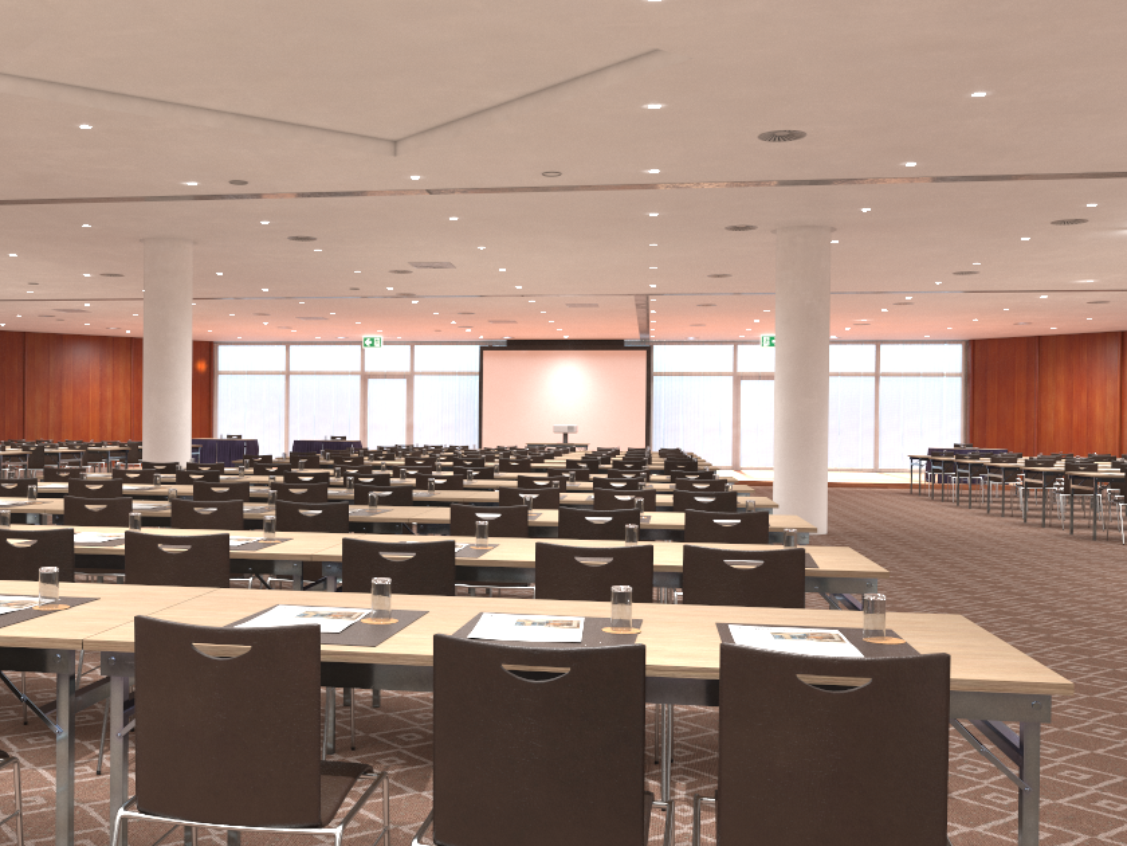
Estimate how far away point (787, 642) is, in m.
2.989
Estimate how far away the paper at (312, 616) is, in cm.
325.9
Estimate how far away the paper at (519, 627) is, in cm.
315.4
